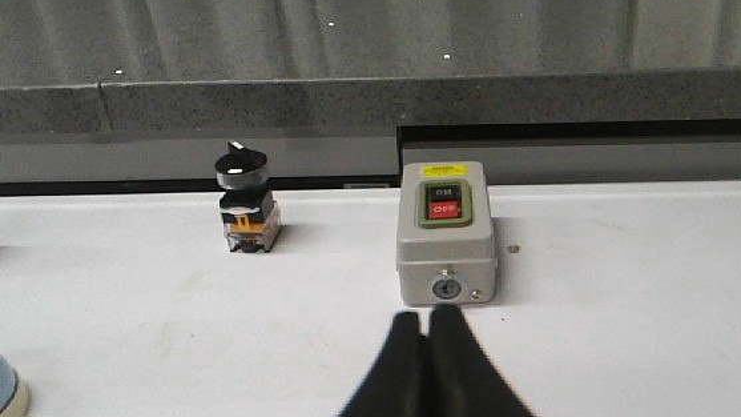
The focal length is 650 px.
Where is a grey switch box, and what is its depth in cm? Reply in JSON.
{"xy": [444, 231], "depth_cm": 38.4}
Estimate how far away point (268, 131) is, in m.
0.525
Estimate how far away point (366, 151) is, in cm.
53.5
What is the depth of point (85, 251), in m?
0.474
